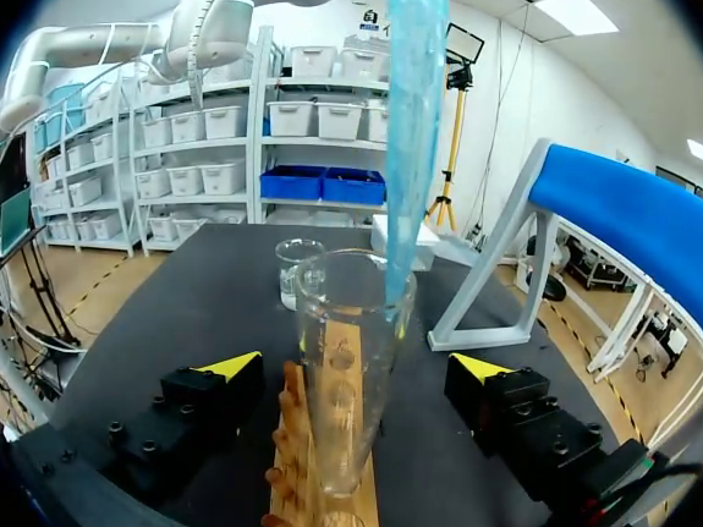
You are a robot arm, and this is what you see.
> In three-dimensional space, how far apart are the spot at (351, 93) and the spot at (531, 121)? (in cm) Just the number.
187.8
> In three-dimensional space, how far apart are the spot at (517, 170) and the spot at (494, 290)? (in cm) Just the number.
246.8
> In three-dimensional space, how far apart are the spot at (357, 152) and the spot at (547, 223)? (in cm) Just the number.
207.6
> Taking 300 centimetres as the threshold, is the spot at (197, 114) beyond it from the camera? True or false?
false
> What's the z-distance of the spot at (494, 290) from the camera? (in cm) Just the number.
43.8
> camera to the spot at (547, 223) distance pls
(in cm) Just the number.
22.4
